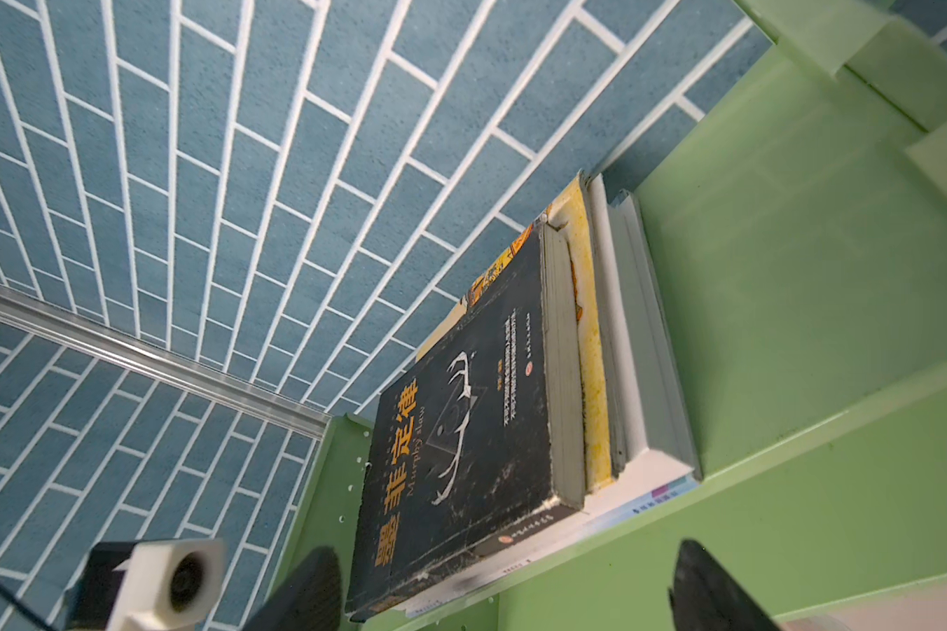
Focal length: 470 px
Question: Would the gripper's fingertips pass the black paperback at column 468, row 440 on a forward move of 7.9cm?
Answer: no

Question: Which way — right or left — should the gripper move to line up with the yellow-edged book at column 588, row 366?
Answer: right

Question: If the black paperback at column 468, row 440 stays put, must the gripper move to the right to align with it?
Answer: no

